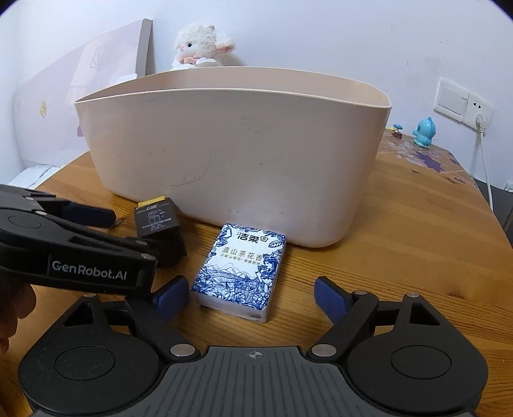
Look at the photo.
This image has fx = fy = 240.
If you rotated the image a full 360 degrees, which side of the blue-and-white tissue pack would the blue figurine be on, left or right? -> right
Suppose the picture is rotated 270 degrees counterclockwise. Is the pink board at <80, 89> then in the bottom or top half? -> top
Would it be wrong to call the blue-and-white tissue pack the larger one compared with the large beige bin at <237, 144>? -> yes
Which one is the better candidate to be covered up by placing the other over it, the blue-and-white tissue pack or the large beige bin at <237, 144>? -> the blue-and-white tissue pack
